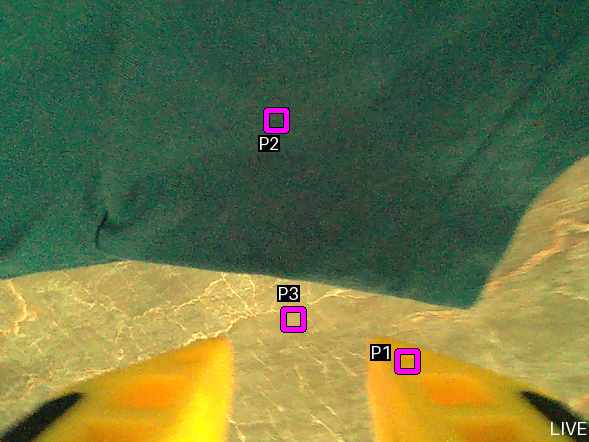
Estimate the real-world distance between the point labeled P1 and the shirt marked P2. The actual distance between the point labeled P1 and the shirt marked P2 is close to 7.7 centimetres.
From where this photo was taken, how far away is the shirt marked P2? The range from the camera to the shirt marked P2 is 11.2 centimetres.
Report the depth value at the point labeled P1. The point labeled P1 is at a depth of 7.6 centimetres.
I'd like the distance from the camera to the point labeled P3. The point labeled P3 sits 14.4 centimetres from the camera.
